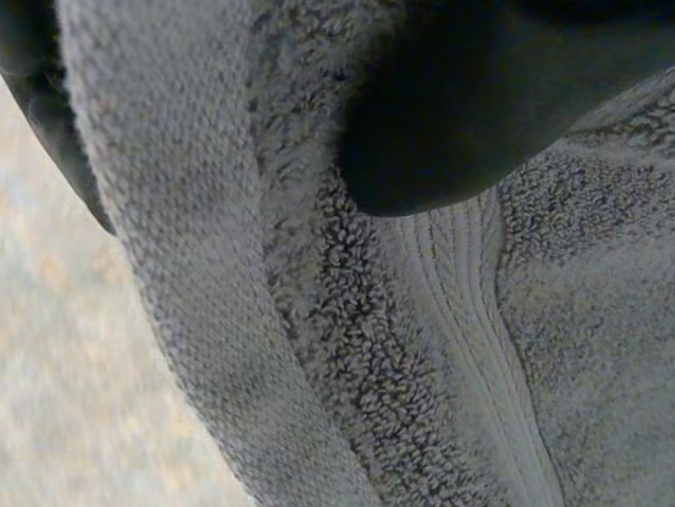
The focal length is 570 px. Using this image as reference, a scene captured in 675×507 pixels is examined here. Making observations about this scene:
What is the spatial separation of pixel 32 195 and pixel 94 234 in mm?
84

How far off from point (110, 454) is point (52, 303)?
0.19 metres

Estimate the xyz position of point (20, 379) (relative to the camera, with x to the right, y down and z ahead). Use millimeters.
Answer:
(-359, 143, 616)

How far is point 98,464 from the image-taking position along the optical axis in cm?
63.2

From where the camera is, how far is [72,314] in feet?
2.10

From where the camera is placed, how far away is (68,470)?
622 mm

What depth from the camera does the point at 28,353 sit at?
62.1cm

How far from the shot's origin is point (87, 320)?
0.64 meters

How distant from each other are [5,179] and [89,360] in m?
0.23

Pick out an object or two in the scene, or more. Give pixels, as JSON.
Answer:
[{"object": "towel", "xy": [308, 295]}]

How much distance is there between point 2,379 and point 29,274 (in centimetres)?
12.1

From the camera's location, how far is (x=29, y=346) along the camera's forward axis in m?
0.62

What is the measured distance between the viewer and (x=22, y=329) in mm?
621

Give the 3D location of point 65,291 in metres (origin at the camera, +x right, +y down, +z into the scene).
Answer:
(-0.319, 0.045, 0.639)

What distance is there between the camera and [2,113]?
2.078 ft
